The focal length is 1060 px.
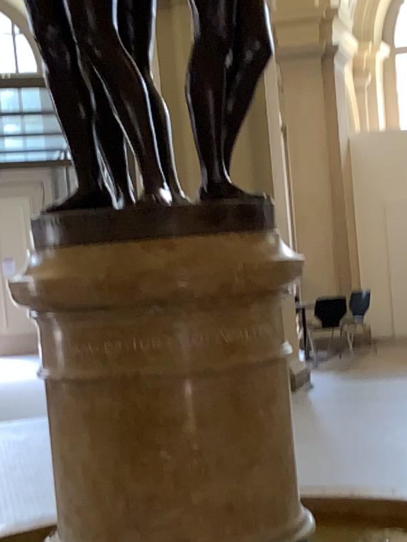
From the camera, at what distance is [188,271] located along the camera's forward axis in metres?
1.71

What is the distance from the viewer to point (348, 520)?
2586 millimetres

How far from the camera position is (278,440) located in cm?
187

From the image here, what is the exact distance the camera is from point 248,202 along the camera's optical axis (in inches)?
73.1

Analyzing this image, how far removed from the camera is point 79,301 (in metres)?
1.73

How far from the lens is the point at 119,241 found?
5.60 ft

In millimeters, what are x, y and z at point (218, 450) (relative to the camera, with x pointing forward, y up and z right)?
(1763, -301, 26)

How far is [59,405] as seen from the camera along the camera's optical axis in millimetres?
1805

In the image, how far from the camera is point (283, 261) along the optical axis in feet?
6.12

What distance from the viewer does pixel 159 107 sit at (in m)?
1.84
